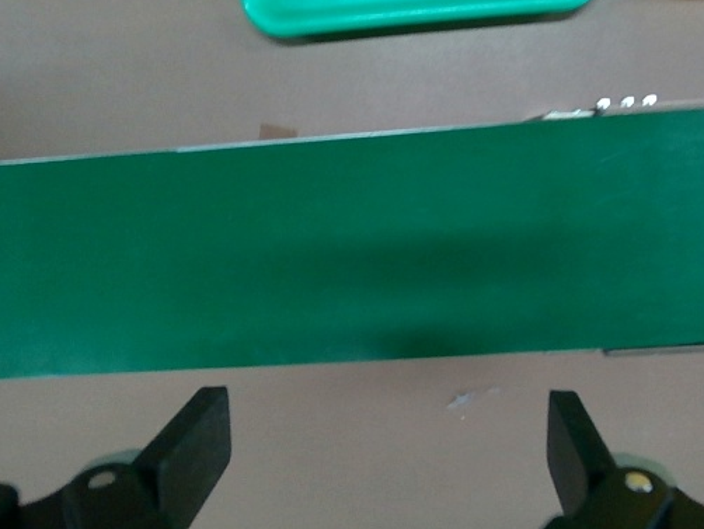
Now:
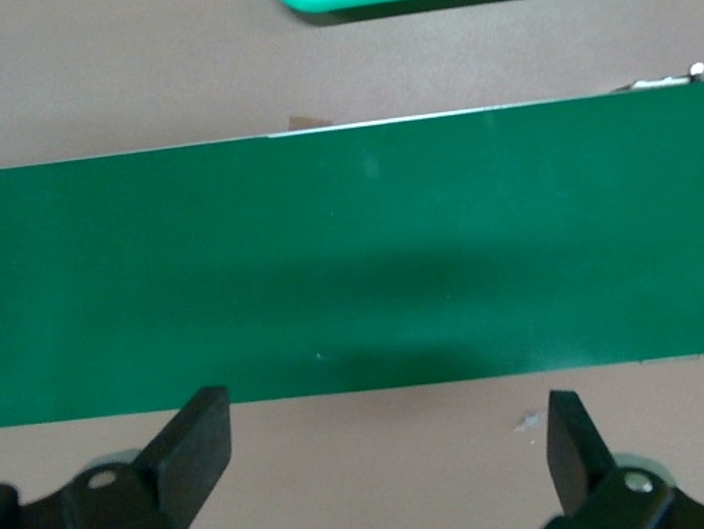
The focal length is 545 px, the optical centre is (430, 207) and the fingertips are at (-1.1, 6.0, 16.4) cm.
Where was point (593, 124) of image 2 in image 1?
[510, 148]
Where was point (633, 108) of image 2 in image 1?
[545, 135]
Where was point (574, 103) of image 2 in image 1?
[494, 129]
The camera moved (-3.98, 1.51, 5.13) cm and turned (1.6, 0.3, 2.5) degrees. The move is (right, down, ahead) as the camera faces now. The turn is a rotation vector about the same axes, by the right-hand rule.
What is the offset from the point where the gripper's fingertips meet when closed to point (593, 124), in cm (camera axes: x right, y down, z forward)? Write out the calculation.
In image 1: (510, 148)
Lens distortion: small
Corrected for the turn = (510, 148) rotated by (-1.6, -0.3, -2.5) degrees = (505, 160)
Parallax in x = 505 - 593 = -88 px
Pixels from centre = 505 - 430 = 75 px
Depth = (focal length * move right - pixels from centre * move ahead) / parallax = (545 * (-3.98) - 75 * 5.13) / (-88) = (-2169.1 - 384.75) / (-88) = -2553.85 / (-88) = 29.0 cm
Right of the camera = (x - centre x) * depth / focal length = (593 - 430) * 29.0 / 545 = 8.7 cm
Down from the camera = (y - centre y) * depth / focal length = (124 - 207) * 29.0 / 545 = -4.4 cm
Offset = (right, down, depth) - fingertips = (8.7, -4.4, 29.0) - (-1.1, 6.0, 16.4) = (9.8, -10.4, 12.6) cm
If I closed now, would that point be between the fingertips? no
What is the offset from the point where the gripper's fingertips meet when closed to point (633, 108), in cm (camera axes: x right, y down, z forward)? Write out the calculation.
In image 1: (545, 135)
Lens distortion: small
Corrected for the turn = (545, 135) rotated by (-1.6, -0.3, -2.5) degrees = (539, 146)
Parallax in x = 539 - 633 = -94 px
Pixels from centre = 539 - 430 = 109 px
Depth = (focal length * move right - pixels from centre * move ahead) / parallax = (545 * (-3.98) - 109 * 5.13) / (-94) = (-2169.1 - 559.17) / (-94) = -2728.27 / (-94) = 29.0 cm
Right of the camera = (x - centre x) * depth / focal length = (633 - 430) * 29.0 / 545 = 10.8 cm
Down from the camera = (y - centre y) * depth / focal length = (108 - 207) * 29.0 / 545 = -5.3 cm
Offset = (right, down, depth) - fingertips = (10.8, -5.3, 29.0) - (-1.1, 6.0, 16.4) = (11.9, -11.3, 12.6) cm
If I closed now, would that point be between the fingertips? no
